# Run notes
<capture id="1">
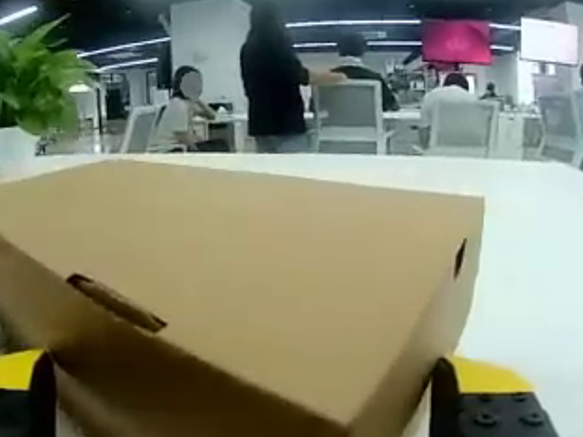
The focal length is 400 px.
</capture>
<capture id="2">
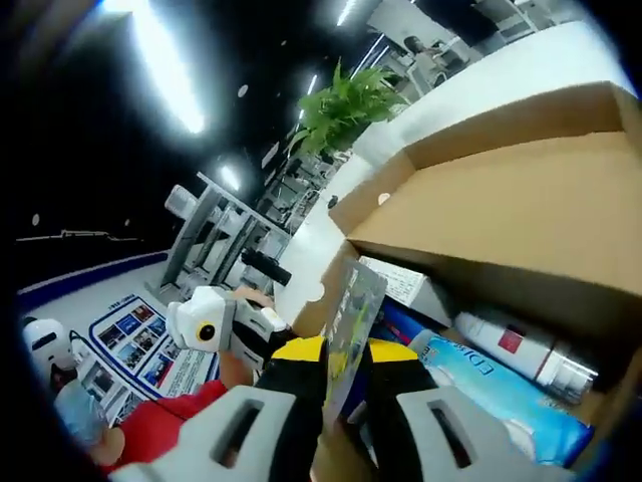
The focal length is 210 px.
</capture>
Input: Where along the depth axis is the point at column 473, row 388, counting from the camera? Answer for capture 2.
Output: 7.9 centimeters
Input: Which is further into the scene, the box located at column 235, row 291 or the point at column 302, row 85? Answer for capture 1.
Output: the point at column 302, row 85
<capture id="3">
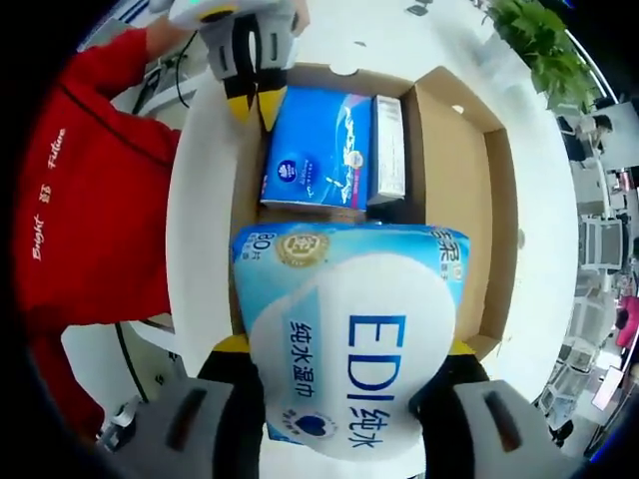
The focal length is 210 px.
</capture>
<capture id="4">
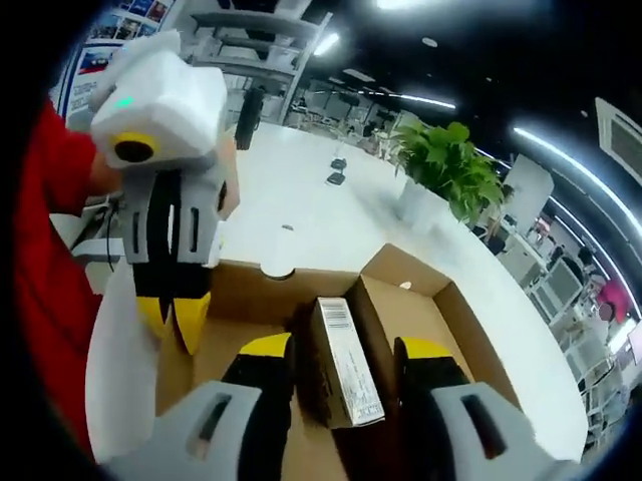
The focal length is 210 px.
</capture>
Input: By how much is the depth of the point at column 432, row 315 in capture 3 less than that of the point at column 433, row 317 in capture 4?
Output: 17.0 centimeters
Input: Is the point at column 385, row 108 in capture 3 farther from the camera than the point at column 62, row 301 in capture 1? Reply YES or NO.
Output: YES
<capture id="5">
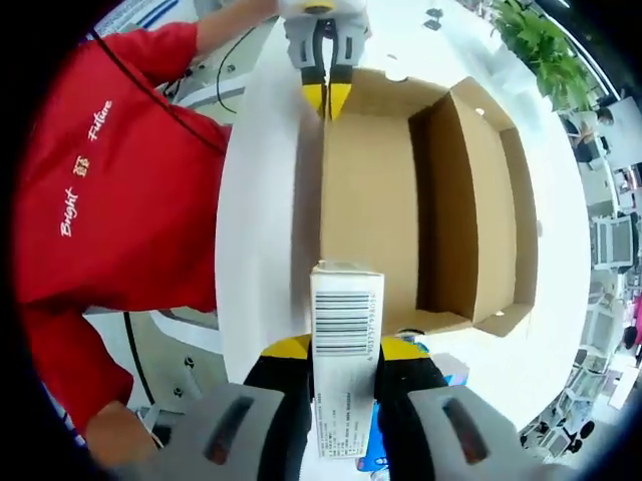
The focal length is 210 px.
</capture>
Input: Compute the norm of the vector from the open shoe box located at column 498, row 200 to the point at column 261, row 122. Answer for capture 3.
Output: 30.4 centimeters
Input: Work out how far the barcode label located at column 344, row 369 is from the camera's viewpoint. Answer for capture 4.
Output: 13.8 centimeters
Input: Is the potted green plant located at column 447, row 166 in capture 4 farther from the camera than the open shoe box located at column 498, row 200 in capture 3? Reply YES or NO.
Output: YES
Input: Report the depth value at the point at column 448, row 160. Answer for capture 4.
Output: 45.1 centimeters
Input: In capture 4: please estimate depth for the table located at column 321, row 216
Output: 45.3 centimeters
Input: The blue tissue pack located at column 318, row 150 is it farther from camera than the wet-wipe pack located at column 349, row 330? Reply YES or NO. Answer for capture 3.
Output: YES
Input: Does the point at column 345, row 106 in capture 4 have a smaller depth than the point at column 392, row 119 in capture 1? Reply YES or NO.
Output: NO
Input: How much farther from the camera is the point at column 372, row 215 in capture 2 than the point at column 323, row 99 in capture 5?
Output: 6.6 centimeters
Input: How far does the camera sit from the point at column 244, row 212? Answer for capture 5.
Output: 25.0 centimeters
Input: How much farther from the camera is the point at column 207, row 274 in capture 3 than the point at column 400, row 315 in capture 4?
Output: 3.9 centimeters
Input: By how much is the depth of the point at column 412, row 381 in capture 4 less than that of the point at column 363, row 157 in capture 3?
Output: 12.6 centimeters
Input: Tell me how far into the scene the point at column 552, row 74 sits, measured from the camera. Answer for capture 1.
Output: 275.4 centimeters
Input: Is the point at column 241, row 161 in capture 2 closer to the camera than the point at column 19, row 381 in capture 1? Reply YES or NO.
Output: NO
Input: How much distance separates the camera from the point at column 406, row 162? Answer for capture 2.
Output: 28.0 centimeters
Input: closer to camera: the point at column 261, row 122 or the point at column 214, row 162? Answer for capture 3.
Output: the point at column 261, row 122
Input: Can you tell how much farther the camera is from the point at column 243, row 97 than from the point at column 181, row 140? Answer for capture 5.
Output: 5.5 centimeters
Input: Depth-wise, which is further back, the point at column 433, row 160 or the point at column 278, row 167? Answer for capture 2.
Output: the point at column 278, row 167
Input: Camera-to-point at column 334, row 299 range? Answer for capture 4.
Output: 19.4 centimeters
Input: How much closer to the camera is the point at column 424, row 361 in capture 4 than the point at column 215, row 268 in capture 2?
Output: 191.8 centimeters
